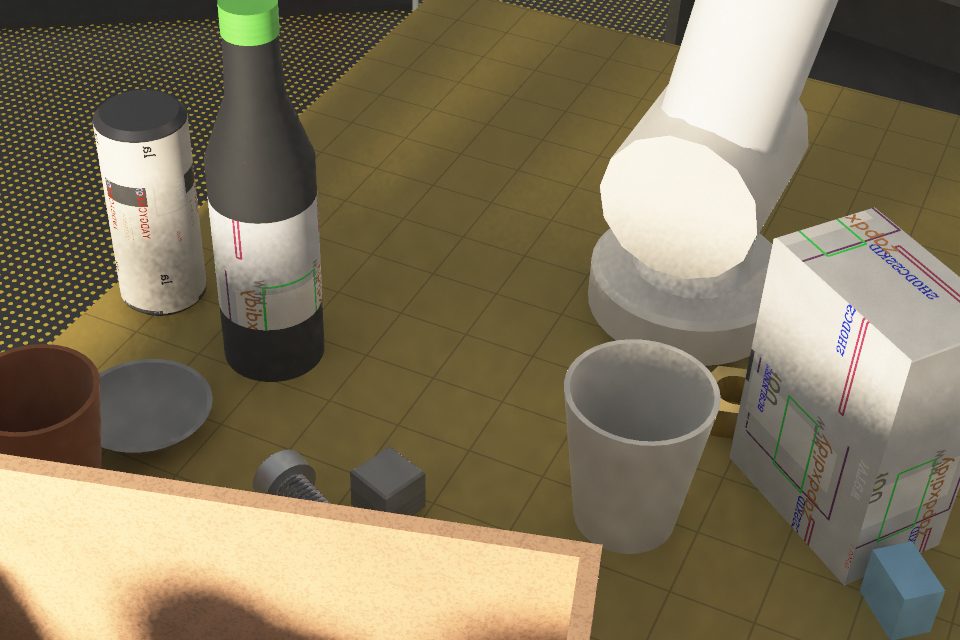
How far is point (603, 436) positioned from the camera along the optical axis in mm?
690

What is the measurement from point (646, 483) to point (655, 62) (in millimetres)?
530

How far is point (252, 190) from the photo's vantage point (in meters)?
0.757

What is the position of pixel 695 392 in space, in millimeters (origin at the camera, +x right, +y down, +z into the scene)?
(110, 37, 736)

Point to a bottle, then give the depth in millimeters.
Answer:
[263, 206], 764 millimeters

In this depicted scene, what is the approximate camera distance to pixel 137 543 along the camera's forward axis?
0.566m

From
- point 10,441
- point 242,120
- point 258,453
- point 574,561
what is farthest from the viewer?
point 258,453

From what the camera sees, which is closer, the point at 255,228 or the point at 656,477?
the point at 656,477

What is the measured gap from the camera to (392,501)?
74.5 centimetres

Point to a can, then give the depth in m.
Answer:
[151,200], 0.828 m

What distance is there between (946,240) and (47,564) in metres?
0.648

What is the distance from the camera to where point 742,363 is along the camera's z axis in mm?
872

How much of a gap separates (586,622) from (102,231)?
5.581ft

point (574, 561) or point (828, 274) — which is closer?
point (574, 561)

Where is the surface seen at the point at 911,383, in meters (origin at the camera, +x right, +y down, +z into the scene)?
(0.196, 0.029, 0.652)

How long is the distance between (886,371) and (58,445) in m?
0.395

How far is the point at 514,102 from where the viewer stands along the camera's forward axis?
43.11 inches

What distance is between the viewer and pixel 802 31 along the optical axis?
29.23 inches

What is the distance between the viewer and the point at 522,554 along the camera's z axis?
0.531m
